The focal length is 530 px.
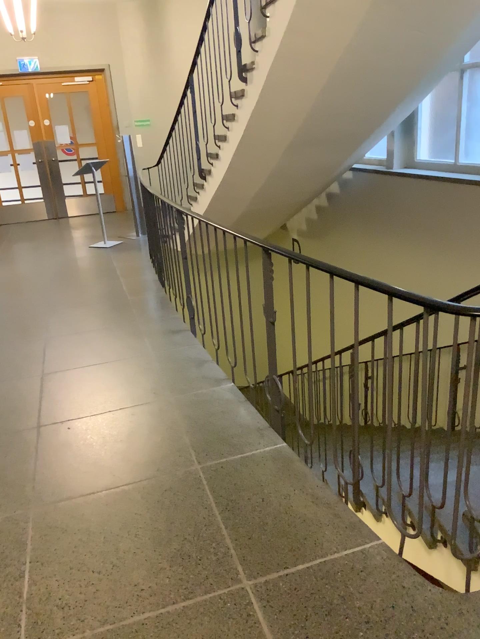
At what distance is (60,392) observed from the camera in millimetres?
3096

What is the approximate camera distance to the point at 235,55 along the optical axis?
13.4 feet

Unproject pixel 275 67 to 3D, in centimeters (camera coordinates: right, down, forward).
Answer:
(25, -168, 363)

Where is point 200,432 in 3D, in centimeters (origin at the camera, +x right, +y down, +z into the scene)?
(-19, 58, 259)

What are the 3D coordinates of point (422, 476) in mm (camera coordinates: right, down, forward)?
(734, 658, 2123)

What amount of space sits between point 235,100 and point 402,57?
1362mm

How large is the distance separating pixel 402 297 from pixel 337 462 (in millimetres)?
1986

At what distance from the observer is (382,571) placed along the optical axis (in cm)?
170

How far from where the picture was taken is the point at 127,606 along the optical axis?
1654mm

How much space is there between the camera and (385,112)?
4230 millimetres

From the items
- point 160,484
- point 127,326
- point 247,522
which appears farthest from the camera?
point 127,326

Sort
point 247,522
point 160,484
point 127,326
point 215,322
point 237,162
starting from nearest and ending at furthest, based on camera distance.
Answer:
point 247,522, point 160,484, point 215,322, point 127,326, point 237,162

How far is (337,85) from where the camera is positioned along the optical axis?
3730mm

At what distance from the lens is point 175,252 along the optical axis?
155 inches

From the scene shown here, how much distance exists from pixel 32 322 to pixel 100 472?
7.70 ft

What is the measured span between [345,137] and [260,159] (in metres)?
0.77

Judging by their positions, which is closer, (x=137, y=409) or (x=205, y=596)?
(x=205, y=596)

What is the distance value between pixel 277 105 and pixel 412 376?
8.76 ft

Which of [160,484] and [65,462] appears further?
[65,462]

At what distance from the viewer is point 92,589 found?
173cm

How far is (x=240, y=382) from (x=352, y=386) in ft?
2.74

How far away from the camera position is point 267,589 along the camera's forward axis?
1.68 metres

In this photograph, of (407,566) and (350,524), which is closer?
(407,566)
